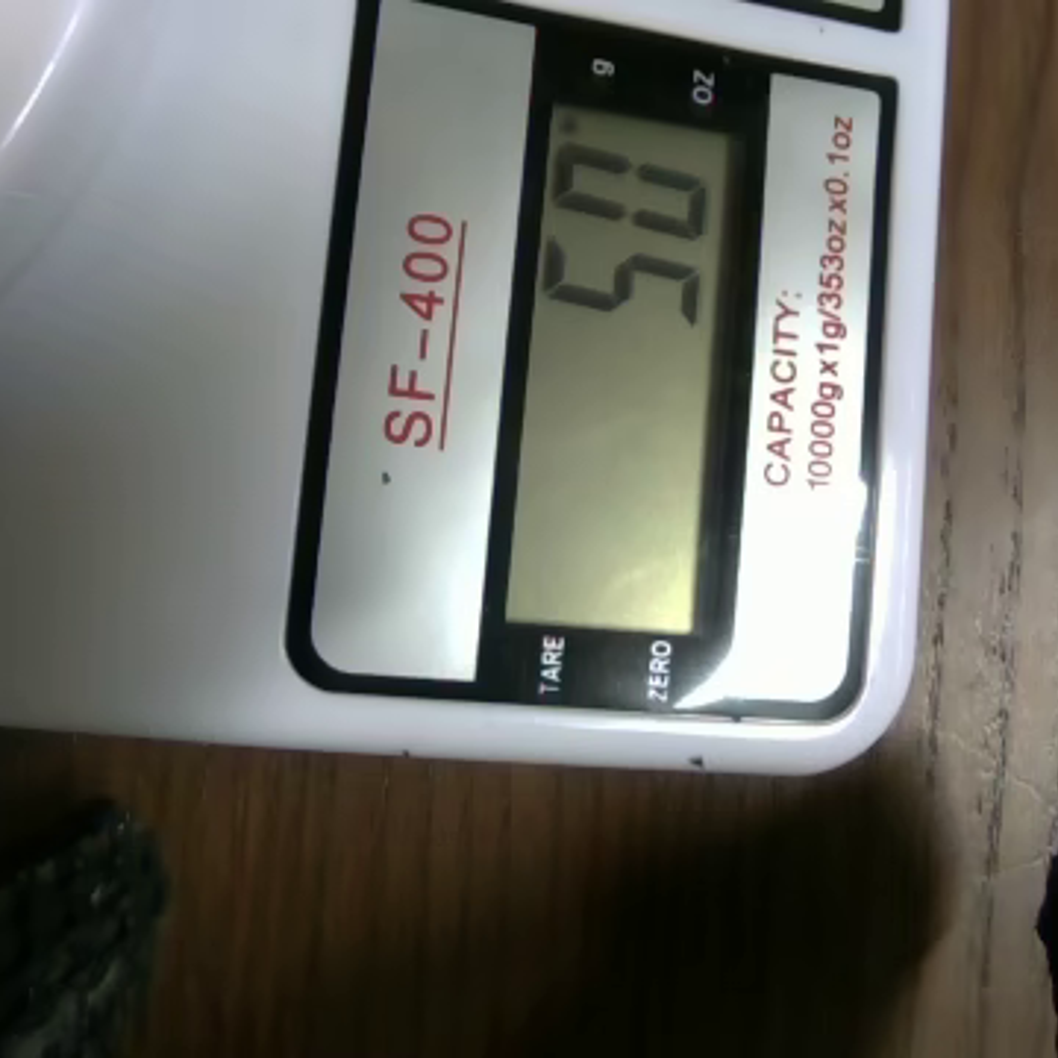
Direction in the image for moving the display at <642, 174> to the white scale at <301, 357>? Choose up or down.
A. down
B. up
A

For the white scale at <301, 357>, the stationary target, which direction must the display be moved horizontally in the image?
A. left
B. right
A

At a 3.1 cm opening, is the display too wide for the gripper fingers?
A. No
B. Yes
A

